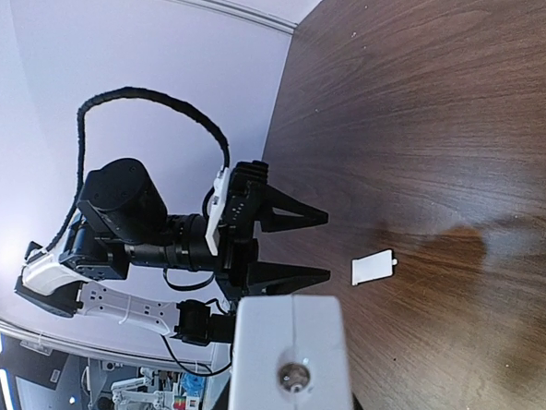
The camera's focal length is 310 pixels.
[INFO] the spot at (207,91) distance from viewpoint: 75.8 cm
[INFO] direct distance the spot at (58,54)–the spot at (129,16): 21.8 cm
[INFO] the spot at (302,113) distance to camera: 57.1 cm
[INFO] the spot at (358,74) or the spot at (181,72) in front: The spot at (358,74)
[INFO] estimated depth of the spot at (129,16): 67.3 cm
